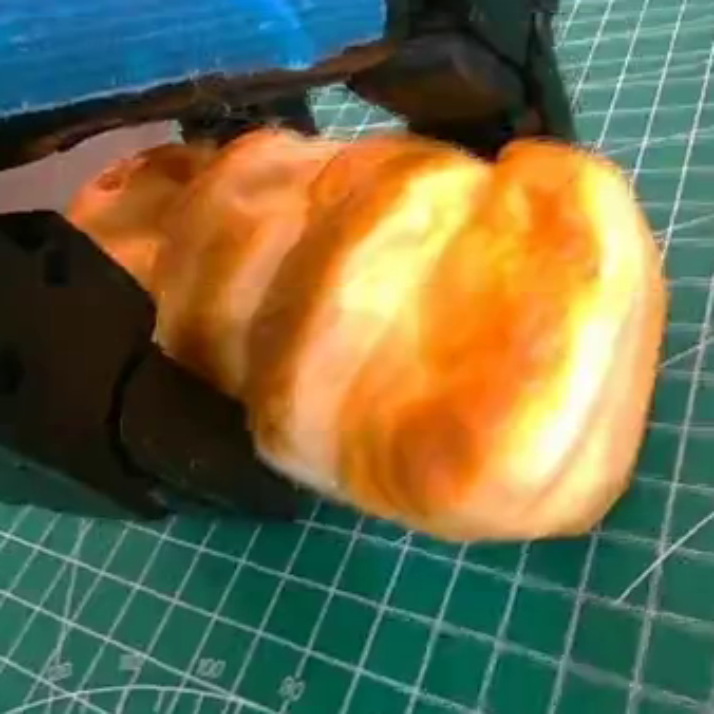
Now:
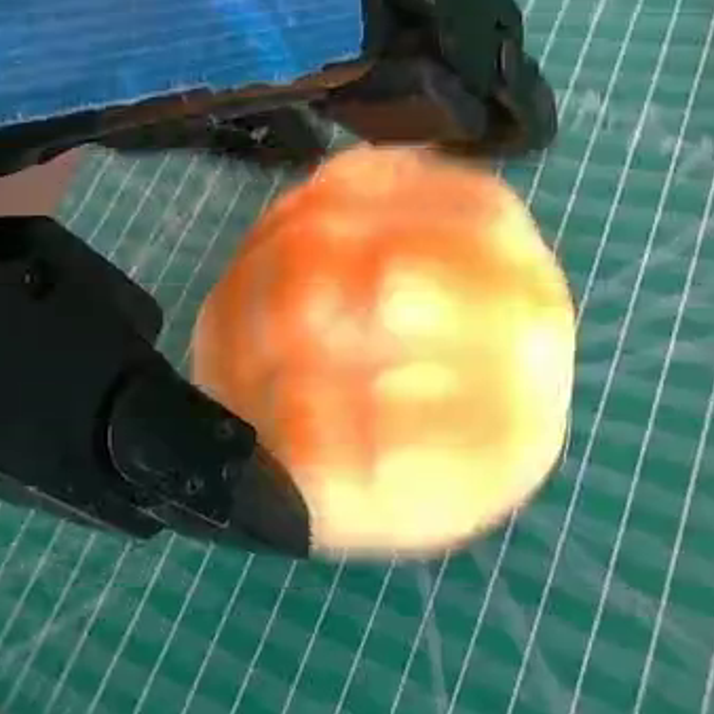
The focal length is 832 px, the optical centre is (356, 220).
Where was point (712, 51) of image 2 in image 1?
[585, 668]
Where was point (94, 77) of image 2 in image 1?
on the gripper
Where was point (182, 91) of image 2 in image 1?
on the gripper
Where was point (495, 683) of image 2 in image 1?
out of view
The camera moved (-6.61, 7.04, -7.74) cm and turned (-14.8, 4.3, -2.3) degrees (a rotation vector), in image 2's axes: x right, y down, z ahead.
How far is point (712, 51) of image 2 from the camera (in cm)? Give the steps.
Match in image 1: (585, 668)
Lens distortion: small
With the camera's turn undone = (585, 668) rotated by (14.8, -4.3, 2.3) degrees = (488, 421)
Parallax in y = 421 - 51 = 370 px
Pixels from centre = 421 - 220 = 201 px
Depth = (focal length · move down - pixels from centre · move ahead) / parallax = (832 · 7.04 - 201 · (-7.74)) / 370 = (5857.28 - (-1555.74)) / 370 = 7413.02 / 370 = 20.0 cm
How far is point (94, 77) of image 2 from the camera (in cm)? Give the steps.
Match in image 1: it moves with the camera, so can't triangulate
Depth ≈ 6.4 cm
